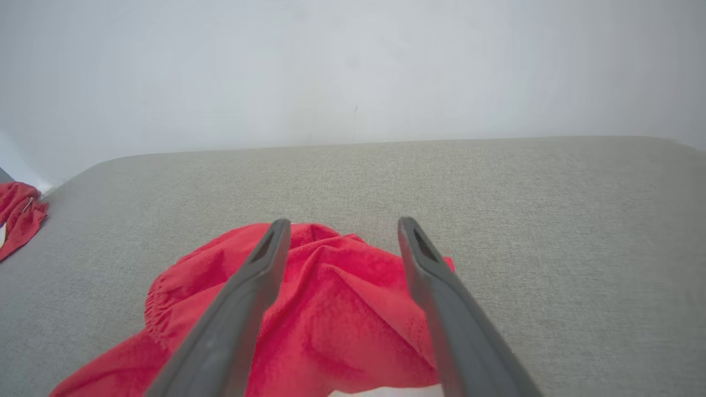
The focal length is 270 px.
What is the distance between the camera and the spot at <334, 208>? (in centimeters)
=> 29.4 centimeters
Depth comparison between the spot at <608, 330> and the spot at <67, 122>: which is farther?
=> the spot at <67, 122>
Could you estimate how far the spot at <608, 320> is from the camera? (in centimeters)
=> 17.8 centimeters
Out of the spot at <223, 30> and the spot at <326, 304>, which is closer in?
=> the spot at <326, 304>
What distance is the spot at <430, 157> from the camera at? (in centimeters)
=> 35.3 centimeters
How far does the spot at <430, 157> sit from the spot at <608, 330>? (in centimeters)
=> 24.9 centimeters
